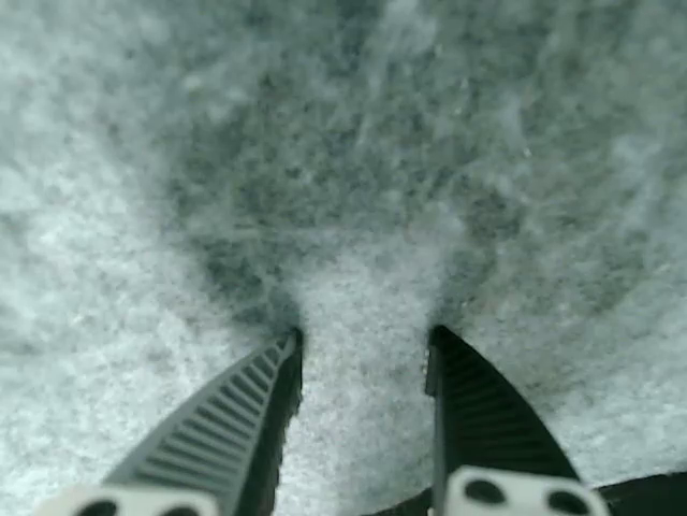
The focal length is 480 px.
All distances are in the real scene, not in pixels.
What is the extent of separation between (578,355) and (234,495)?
0.12 meters

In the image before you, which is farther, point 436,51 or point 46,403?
point 46,403

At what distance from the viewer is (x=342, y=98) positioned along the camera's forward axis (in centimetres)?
9.2

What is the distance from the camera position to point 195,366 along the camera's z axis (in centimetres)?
13.1

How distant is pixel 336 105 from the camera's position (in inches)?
3.66

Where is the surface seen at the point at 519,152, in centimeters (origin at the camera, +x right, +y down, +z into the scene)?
(3.8, -2.3, 10.4)

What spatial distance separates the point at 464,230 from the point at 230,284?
59 millimetres

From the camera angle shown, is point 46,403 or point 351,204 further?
point 46,403

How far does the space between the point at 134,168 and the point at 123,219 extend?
0.01 meters

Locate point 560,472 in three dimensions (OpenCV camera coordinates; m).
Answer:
(0.036, 0.035, 0.080)

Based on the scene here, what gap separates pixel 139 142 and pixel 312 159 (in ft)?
0.11

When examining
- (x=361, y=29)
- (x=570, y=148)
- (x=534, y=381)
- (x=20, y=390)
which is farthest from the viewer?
(x=534, y=381)

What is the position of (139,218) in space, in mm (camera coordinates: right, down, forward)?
(-43, -9, 104)

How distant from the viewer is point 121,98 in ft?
0.28

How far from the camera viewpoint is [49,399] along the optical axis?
137 millimetres

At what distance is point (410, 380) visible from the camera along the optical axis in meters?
0.16

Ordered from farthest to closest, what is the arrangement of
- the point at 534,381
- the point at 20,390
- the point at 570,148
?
the point at 534,381
the point at 20,390
the point at 570,148

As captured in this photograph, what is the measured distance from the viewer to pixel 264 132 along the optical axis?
0.10 meters

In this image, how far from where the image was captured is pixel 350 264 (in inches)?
4.75

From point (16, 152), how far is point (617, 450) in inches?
9.09

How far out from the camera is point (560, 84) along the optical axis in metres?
0.10
